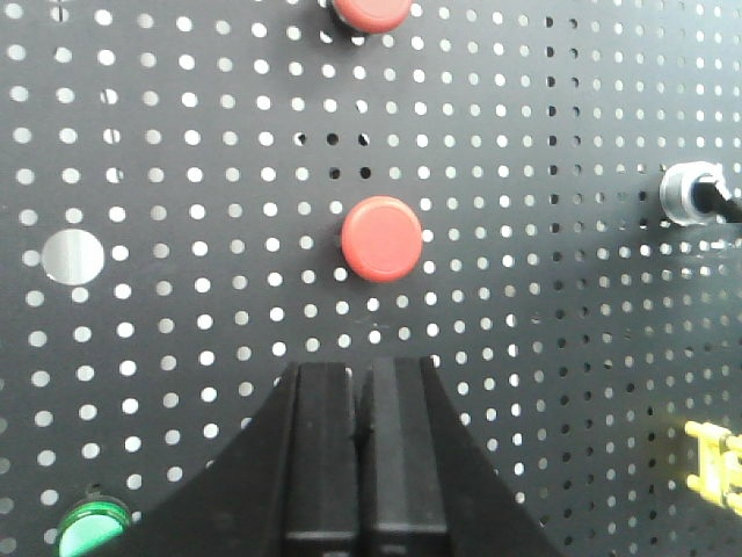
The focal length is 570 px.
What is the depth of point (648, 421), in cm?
34.7
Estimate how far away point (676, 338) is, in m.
0.35
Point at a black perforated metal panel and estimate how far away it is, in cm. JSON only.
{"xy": [209, 349], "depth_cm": 24.8}
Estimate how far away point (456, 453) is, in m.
0.08
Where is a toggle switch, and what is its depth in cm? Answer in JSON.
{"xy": [693, 195], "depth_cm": 32.6}
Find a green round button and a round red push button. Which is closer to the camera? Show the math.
Green round button: at (91, 529), depth: about 21.9 cm
Round red push button: at (383, 238), depth: about 25.1 cm
Comparison: 21.9 < 25.1
Closer: green round button
